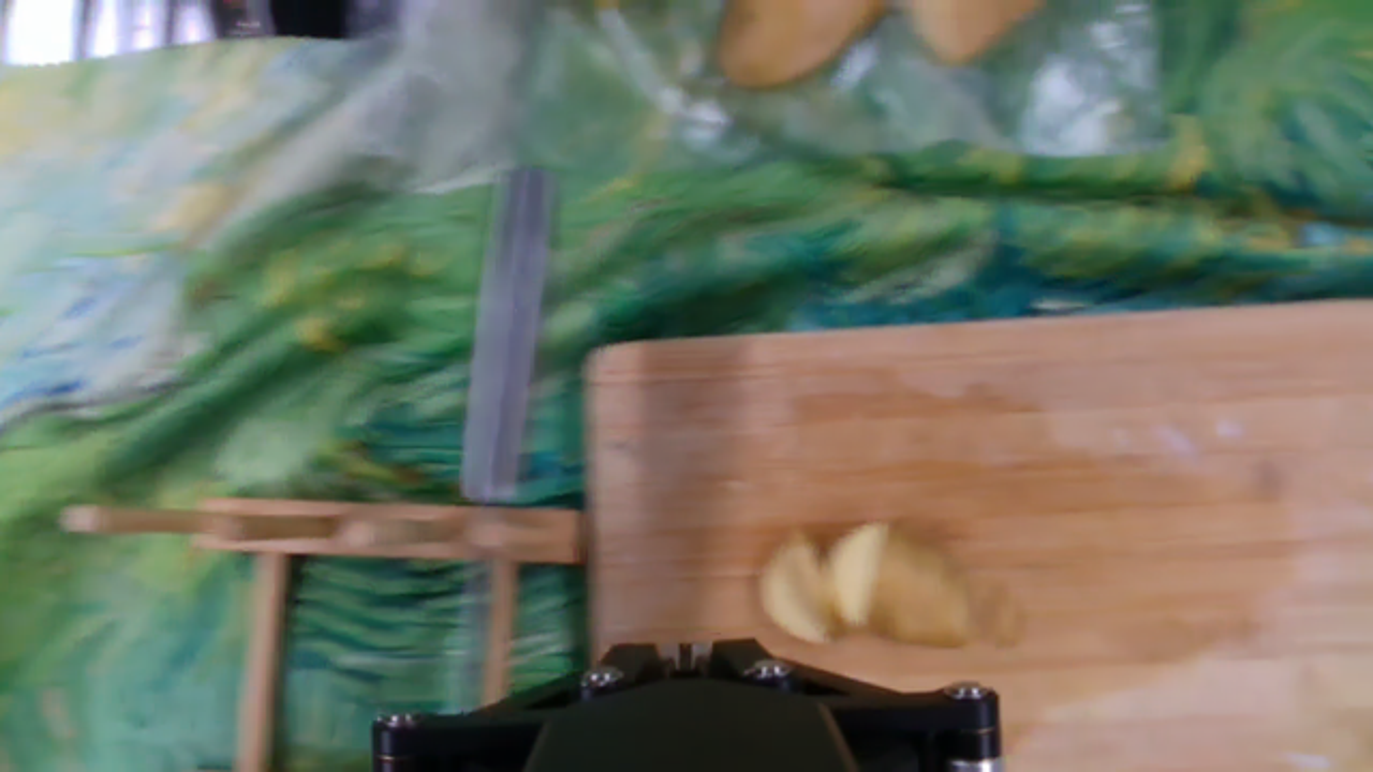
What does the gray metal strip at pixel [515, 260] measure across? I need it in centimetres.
2.6cm
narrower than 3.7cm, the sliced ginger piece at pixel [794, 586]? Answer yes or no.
yes
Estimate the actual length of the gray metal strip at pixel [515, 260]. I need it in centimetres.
14.7cm
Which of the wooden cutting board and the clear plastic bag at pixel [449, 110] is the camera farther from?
the clear plastic bag
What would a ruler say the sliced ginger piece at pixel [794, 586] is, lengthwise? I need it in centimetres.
3.7cm
